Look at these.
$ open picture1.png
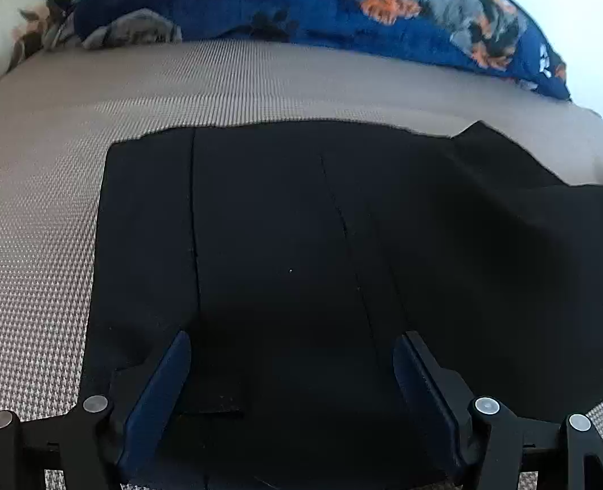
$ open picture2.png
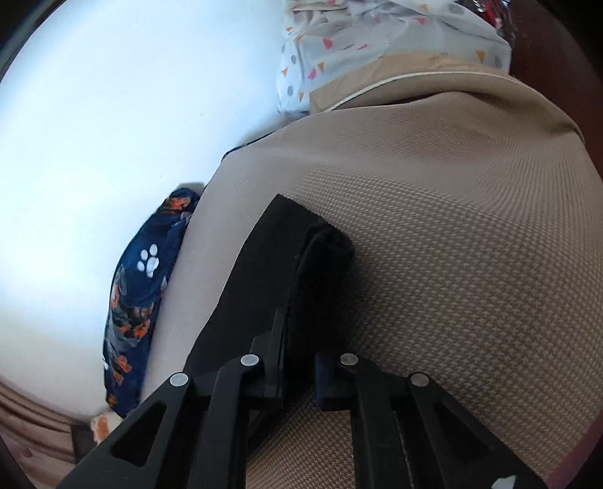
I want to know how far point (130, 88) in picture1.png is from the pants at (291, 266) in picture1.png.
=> ~283 millimetres
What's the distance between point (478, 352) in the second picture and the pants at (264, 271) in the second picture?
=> ~150 millimetres
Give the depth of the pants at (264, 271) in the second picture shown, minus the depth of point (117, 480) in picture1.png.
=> 123 millimetres
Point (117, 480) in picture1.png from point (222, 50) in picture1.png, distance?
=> ~449 millimetres
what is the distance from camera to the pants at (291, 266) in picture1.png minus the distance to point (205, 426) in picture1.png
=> ~49 millimetres
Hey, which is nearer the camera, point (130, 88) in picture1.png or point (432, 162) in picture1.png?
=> point (432, 162) in picture1.png
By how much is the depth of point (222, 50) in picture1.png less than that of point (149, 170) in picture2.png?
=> 120 millimetres
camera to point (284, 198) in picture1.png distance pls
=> ~187 millimetres
